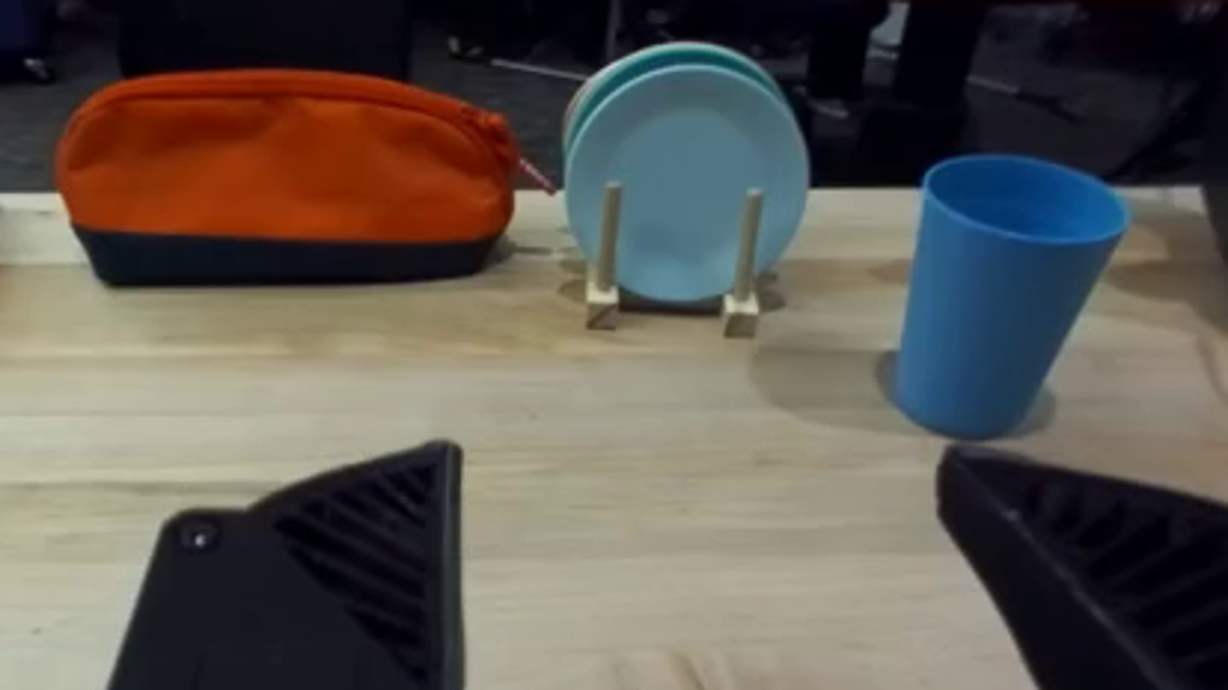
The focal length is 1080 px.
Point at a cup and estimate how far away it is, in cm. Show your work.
Position in the image: (1000, 289)
Endpoints: (946, 438), (1039, 159)
Apparent size = √((1039 − 946)² + (438 − 159)²) = 294 px
True size ≈ 12.3 cm
Distance from the camera = focal length × true size ÷ apparent size = 1080 × 12.3 ÷ 294 = 45.2 cm
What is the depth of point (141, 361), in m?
0.517
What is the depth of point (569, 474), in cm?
45.1
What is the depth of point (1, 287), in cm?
57.5
